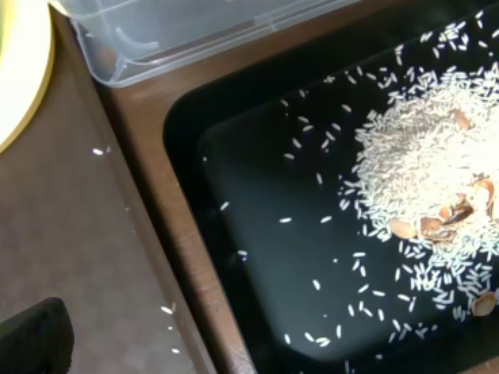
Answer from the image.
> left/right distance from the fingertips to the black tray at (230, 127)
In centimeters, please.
left 3.1 cm
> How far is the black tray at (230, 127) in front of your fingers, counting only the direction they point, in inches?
7.5 in
